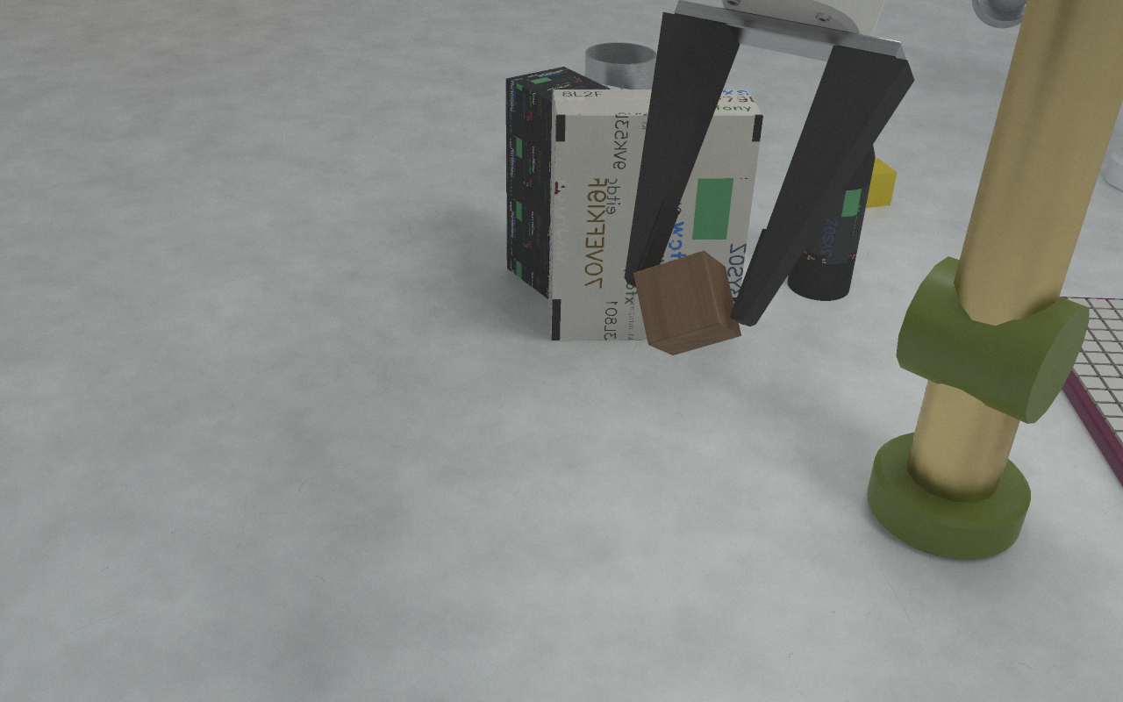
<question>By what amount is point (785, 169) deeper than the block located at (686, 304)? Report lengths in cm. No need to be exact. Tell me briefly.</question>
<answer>Point (785, 169) is farther from the camera than the block located at (686, 304) by 90 cm.</answer>
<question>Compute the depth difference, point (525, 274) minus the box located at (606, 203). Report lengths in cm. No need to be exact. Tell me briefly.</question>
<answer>Relative to the camera, point (525, 274) is deeper than the box located at (606, 203) by 15 cm.</answer>
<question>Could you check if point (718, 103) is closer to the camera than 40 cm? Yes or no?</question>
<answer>no</answer>
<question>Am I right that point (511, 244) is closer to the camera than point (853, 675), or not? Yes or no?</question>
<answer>no</answer>
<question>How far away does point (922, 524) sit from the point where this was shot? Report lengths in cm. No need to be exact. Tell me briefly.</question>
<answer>Looking through the camera, point (922, 524) is about 72 cm away.</answer>
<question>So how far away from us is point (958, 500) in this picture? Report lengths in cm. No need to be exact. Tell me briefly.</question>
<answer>Measured from the camera, point (958, 500) is 73 cm away.</answer>
